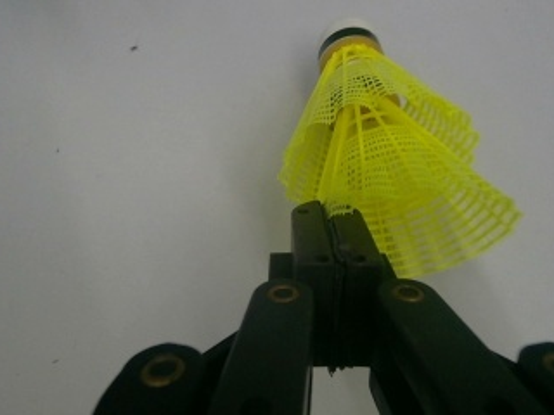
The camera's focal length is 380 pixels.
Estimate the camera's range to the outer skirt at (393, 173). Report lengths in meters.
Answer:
about 0.120 meters
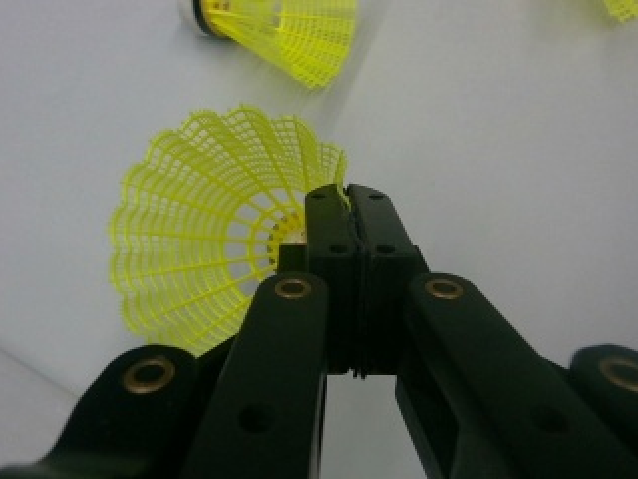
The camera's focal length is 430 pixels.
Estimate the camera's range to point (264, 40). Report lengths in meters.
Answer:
about 0.196 meters
